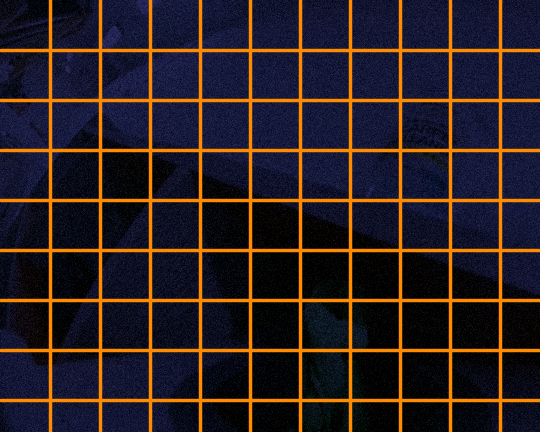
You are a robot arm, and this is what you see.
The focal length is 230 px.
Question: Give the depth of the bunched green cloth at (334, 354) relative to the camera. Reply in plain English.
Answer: Around 3.0 in.

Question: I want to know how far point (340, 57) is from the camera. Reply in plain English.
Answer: It's roughly 15.7 in from the lens.

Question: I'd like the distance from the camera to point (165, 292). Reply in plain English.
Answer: It's roughly 4.9 in from the lens.

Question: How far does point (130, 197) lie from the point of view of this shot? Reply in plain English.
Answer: About 15.0 in from the camera.

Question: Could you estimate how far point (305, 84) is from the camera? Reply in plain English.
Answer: It's roughly 15.0 in from the lens.

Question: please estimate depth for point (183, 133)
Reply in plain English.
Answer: Approximately 18.6 in.

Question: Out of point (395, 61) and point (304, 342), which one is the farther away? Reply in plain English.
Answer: Point (395, 61), by depth.

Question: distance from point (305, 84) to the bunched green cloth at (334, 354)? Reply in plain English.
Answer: Best guess: 16.6 in.

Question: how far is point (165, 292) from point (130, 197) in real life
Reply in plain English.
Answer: Around 12.6 in.

